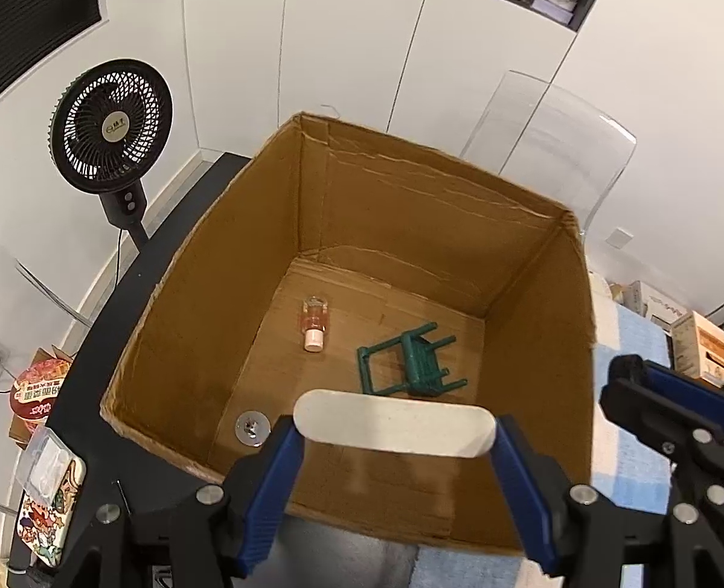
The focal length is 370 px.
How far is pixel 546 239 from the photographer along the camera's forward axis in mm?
332

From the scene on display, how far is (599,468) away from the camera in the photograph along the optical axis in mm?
383

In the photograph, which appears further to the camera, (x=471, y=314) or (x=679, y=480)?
(x=471, y=314)

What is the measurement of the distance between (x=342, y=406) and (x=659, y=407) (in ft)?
0.365

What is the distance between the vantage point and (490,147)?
1.125 m

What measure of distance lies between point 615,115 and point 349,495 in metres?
1.204

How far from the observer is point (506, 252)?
373mm

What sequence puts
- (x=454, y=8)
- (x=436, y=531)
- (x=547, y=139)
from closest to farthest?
(x=436, y=531) → (x=454, y=8) → (x=547, y=139)

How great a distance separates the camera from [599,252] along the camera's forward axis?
1.301 m

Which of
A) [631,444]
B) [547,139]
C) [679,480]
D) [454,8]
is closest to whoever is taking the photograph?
[679,480]

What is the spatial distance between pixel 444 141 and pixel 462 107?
0.509 feet

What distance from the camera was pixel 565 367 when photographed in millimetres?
238

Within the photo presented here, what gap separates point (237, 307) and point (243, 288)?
1.8cm

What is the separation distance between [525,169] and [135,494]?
51.41 inches

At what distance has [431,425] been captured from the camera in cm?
10.6

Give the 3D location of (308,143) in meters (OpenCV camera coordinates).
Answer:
(-0.054, -0.146, 0.336)

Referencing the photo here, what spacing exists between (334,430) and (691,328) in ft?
2.316

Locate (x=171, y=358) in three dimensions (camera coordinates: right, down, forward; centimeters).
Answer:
(-13.0, 4.1, 22.6)

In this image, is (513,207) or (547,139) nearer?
(513,207)

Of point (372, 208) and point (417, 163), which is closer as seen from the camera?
point (417, 163)

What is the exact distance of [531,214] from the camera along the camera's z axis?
0.322m

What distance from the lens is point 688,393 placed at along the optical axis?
101 millimetres

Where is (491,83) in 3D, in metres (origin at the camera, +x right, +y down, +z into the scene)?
(0.372, -0.649, 0.948)
